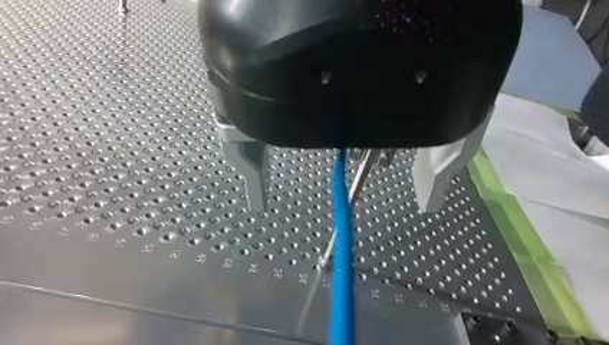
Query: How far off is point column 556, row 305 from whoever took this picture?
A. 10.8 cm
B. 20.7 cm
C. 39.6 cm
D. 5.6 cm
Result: C
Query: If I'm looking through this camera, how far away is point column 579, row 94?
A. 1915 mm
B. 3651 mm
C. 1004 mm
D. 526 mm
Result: C
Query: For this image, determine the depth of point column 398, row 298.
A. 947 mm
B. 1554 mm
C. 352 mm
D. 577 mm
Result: C
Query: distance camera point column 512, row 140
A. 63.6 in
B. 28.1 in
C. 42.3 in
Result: B
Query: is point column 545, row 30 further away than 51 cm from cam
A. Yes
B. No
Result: A
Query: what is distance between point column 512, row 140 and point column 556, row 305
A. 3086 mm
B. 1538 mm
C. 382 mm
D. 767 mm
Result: C
